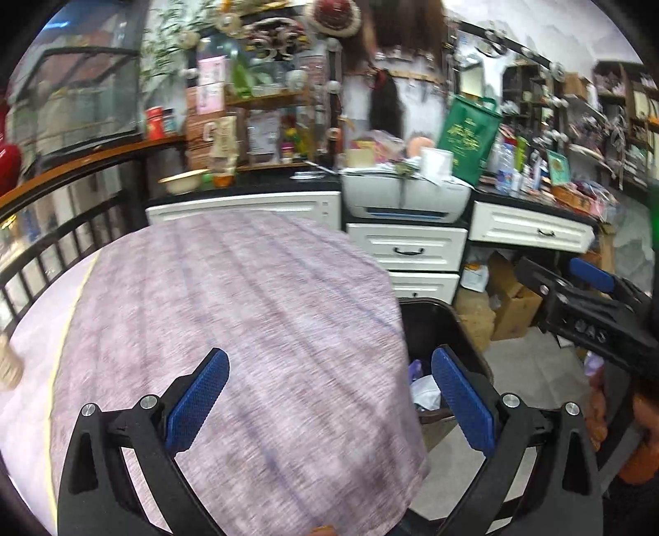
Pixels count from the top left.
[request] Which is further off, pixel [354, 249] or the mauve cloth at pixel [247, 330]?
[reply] Pixel [354, 249]
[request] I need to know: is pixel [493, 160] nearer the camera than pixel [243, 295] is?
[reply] No
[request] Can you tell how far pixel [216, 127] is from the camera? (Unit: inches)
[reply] Approx. 29.0 inches
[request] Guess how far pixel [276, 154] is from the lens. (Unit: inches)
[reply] Approx. 35.1 inches
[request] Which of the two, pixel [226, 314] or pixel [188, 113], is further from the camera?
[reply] Pixel [188, 113]
